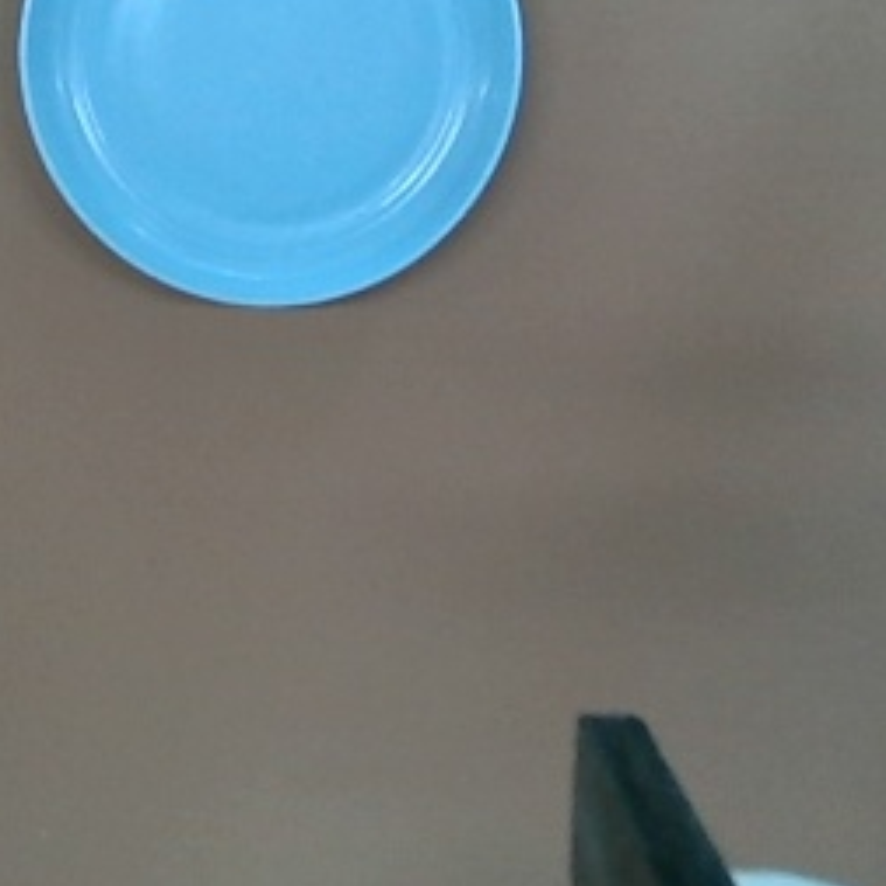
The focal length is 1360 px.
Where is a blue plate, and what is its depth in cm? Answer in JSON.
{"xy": [271, 50], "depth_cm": 55.4}
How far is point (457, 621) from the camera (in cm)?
59.8
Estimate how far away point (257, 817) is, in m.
0.61
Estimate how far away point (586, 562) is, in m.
0.59
